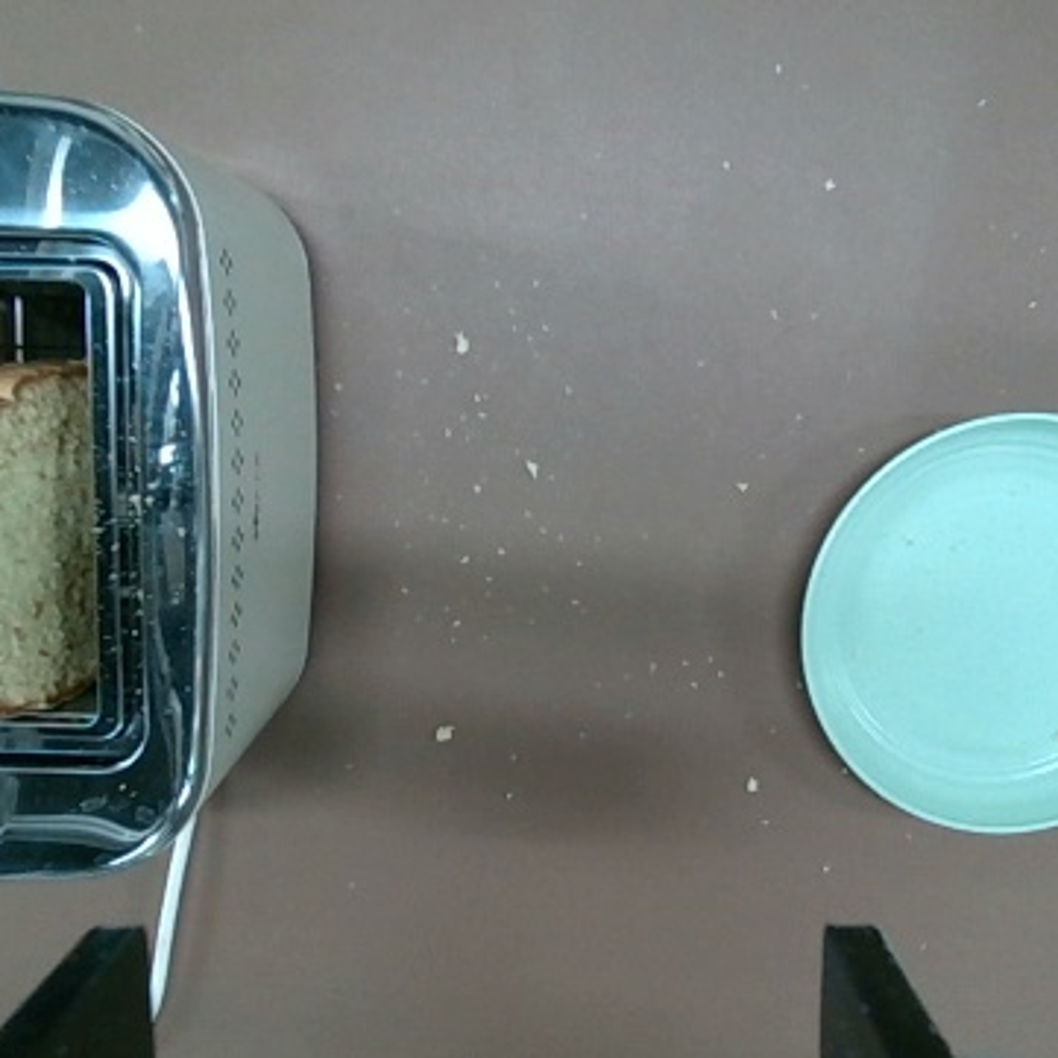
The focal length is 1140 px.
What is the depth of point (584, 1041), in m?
0.571
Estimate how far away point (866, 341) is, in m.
0.525
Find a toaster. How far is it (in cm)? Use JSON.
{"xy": [16, 227], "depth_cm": 33.3}
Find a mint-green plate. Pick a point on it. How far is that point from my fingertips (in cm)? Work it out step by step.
Where the fingertips would meet: pixel (492, 949), depth ≈ 16.4 cm
Mint-green plate: pixel (1018, 602), depth ≈ 53.9 cm
Ahead = object depth - fingertip depth = 53.9 - 16.4 = 37.5 cm
Right of the fingertips ≈ 22.7 cm
Down from the fingertips ≈ -2.3 cm
Straight-line distance = √(ahead² + right² + down²) = √(37.5² + 22.7² + (-2.3)²) = 43.9 cm
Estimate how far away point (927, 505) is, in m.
0.530
